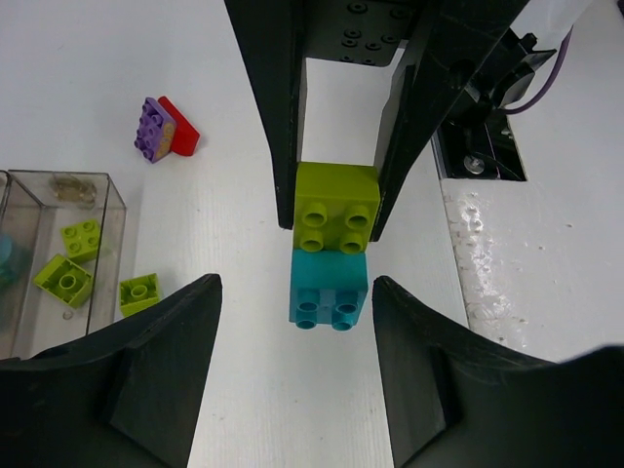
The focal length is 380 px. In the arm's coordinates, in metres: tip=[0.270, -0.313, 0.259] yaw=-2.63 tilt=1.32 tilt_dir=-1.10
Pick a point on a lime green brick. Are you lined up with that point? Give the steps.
Lime green brick: pixel (336, 195)
Where the gripper would land if it went straight down: (293, 284)
Error right in the image: about 0.012 m
Error up in the image: about 0.027 m
Image right, in the arm's axes = (cos(yaw), sin(yaw)) = (cos(-2.63), sin(-2.63)) = (-0.872, -0.490)
Image up, in the arm's axes = (-sin(yaw), cos(yaw)) = (0.490, -0.872)
Move = error right * image right + error up * image up = 0.012 * (-0.872, -0.490) + 0.027 * (0.490, -0.872) = (0.003, -0.029) m
New position = tip + move = (0.270, -0.313) + (0.003, -0.029) = (0.273, -0.342) m
Distance to move = sqrt(0.003^2 + (-0.029)^2) = 0.029 m
Lined up (within 0.02 m)? 0.029 >= 0.02, so no
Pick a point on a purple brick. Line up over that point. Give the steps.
Purple brick: pixel (157, 126)
Where the gripper would land if it went straight down: (293, 284)
Error right in the image: about -0.118 m
Error up in the image: about 0.213 m
Image right, in the arm's axes = (cos(yaw), sin(yaw)) = (cos(-2.63), sin(-2.63)) = (-0.872, -0.490)
Image up, in the arm's axes = (-sin(yaw), cos(yaw)) = (0.490, -0.872)
Move = error right * image right + error up * image up = -0.118 * (-0.872, -0.490) + 0.213 * (0.490, -0.872) = (0.207, -0.128) m
New position = tip + move = (0.270, -0.313) + (0.207, -0.128) = (0.477, -0.441) m
Distance to move = sqrt(0.207^2 + (-0.128)^2) = 0.243 m
Lined up before the move (within 0.02 m)? 0.243 >= 0.02, so no
